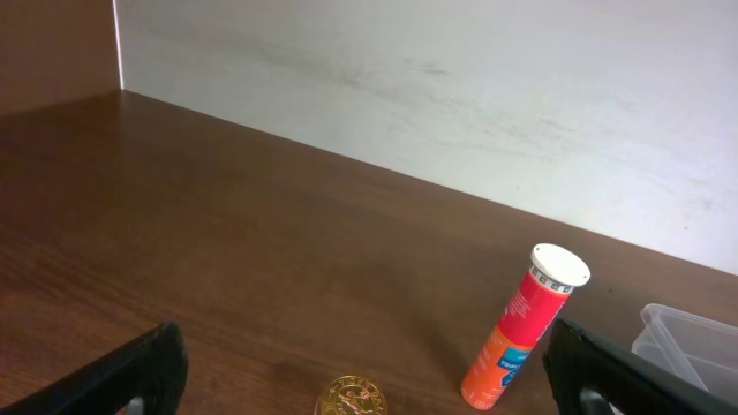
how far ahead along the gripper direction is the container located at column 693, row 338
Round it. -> That'd be 13 cm.
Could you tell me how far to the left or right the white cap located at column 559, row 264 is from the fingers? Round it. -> 11 cm right.
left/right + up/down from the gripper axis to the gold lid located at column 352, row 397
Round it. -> To line the gripper up with the gold lid located at column 352, row 397 in its own frame, it should move 1 cm left and 16 cm down.
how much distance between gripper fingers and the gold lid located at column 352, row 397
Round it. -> approx 19 cm
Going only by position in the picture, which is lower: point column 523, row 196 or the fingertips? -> The fingertips are lower in the picture.
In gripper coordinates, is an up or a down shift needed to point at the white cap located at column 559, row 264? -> It's down.
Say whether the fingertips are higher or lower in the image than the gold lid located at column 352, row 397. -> The fingertips are higher in the image.
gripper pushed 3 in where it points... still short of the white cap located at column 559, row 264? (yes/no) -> Yes.
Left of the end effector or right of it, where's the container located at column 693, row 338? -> The answer is right.
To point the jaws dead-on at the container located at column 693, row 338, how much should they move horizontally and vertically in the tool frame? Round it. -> The gripper should go 24 cm right and 14 cm down.
